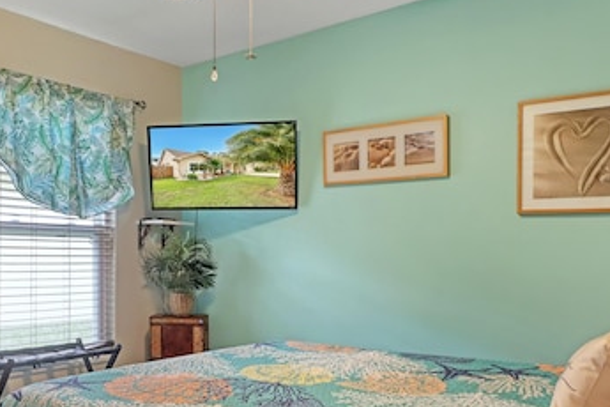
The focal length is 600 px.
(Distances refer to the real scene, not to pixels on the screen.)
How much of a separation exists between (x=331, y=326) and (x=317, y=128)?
4.14 feet

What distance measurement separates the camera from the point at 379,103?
3.76 meters

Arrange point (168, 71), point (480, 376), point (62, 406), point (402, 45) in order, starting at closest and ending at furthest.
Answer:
point (62, 406)
point (480, 376)
point (402, 45)
point (168, 71)

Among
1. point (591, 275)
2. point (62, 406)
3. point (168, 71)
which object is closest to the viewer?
point (62, 406)

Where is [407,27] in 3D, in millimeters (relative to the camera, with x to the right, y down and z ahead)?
(556, -994, 3654)

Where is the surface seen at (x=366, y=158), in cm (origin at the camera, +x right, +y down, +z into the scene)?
(35, -26, 376)

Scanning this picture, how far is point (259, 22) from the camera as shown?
380 centimetres

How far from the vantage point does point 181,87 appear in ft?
15.1

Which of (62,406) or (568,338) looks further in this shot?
(568,338)

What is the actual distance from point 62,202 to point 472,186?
2357mm

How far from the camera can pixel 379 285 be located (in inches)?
144

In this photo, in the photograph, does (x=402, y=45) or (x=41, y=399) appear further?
(x=402, y=45)

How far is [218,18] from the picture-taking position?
3.71m

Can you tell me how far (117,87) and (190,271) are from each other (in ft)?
4.46

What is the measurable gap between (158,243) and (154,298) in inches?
15.8

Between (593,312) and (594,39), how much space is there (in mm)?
1275

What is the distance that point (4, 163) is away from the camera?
10.6 ft

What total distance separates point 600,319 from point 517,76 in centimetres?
125

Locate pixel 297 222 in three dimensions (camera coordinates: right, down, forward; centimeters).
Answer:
(-6, 13, 401)

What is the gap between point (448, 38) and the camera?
11.6 feet

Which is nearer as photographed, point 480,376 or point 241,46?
point 480,376

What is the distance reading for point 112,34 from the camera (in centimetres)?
384

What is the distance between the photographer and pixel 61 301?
142 inches
